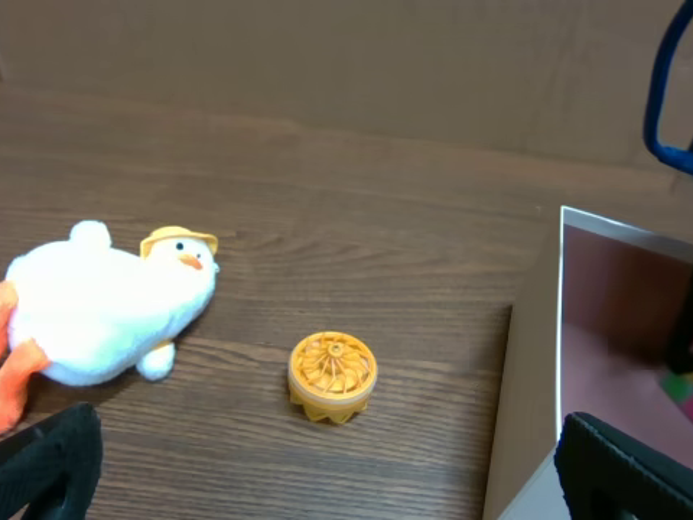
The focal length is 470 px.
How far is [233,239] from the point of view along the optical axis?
1.280ft

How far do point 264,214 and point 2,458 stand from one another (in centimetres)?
36.5

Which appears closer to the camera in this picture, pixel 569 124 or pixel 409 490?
pixel 409 490

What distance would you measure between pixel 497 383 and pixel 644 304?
0.404 feet

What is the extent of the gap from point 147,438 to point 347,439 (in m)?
0.108

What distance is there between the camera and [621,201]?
545 mm

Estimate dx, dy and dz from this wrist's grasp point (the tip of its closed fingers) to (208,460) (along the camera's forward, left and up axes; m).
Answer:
(0.147, 0.068, -0.070)

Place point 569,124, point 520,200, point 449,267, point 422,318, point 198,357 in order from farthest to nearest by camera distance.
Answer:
point 569,124
point 520,200
point 449,267
point 422,318
point 198,357

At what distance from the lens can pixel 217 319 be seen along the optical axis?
318mm

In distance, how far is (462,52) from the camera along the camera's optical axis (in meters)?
0.536

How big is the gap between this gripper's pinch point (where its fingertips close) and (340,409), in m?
0.169

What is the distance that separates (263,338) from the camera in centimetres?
31.1

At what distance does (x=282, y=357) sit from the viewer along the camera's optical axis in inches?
11.87

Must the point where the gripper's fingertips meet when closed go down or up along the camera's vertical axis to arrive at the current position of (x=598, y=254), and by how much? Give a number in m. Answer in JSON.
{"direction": "up", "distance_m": 0.037}

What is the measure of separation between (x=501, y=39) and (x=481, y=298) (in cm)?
32.1

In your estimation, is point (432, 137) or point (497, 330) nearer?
point (497, 330)

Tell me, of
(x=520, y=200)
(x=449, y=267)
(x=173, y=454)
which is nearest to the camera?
(x=173, y=454)

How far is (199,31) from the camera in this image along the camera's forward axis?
1.729 feet

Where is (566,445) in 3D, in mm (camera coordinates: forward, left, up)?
(93, -43, -37)

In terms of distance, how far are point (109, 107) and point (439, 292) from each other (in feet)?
1.491

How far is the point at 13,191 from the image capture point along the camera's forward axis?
400mm

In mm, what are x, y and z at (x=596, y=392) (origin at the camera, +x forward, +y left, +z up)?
(315, -167, -88)

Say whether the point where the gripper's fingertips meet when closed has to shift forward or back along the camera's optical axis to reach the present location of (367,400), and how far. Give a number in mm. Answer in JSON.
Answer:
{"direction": "forward", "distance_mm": 174}

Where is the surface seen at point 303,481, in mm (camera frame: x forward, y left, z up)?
(240, 22, -115)

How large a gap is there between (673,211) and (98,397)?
0.602m

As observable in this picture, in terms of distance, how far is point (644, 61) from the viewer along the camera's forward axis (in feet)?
1.762
